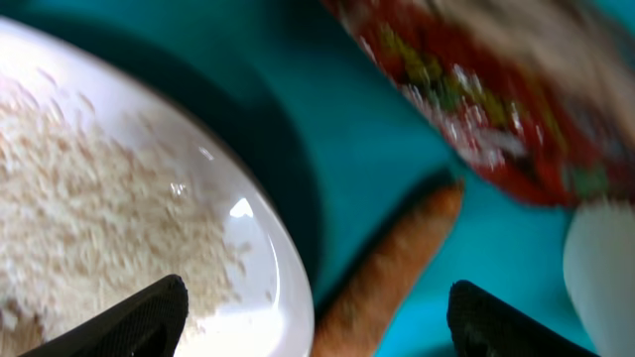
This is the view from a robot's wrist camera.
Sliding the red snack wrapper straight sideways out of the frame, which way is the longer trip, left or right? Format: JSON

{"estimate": "left"}

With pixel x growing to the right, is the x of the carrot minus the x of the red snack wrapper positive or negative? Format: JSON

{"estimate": "negative"}

